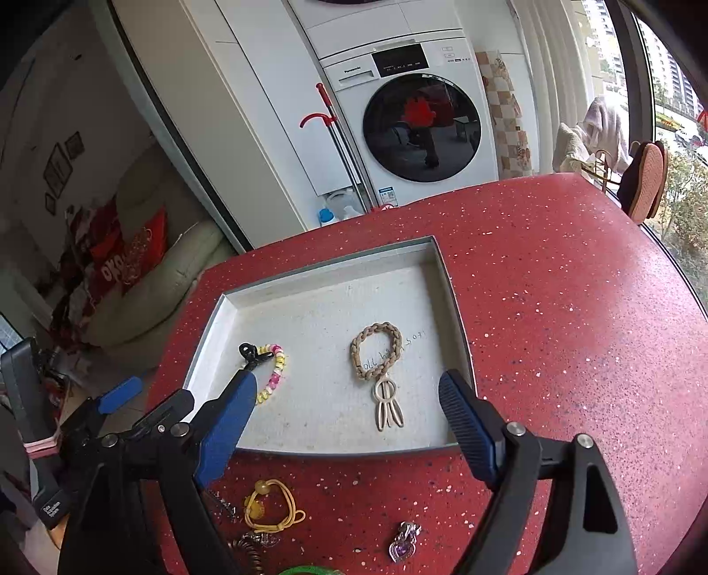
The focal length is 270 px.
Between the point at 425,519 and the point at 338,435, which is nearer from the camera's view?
the point at 425,519

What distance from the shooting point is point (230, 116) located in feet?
2.253

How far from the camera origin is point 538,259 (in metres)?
0.244

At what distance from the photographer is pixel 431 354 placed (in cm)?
22.3

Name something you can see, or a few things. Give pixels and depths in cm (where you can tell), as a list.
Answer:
- braided bracelet (376, 352)
- red bench (575, 354): 16.6 cm
- yellow hair tie (270, 509)

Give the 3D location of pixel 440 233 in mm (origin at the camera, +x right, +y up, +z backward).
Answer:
(122, 88, -330)

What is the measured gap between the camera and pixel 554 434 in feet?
0.453

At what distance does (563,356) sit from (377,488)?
0.185 metres

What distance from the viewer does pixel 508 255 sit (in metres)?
0.264

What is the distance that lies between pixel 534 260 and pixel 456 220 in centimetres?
12.6

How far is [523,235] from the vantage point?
273mm

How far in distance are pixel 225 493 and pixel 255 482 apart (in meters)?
0.040

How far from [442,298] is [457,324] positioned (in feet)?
0.172

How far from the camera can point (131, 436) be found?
0.110m

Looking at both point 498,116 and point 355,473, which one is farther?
point 498,116

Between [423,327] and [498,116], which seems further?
[498,116]

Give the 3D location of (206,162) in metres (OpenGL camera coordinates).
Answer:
(-0.516, 0.514, -0.816)

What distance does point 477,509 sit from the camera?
0.423ft
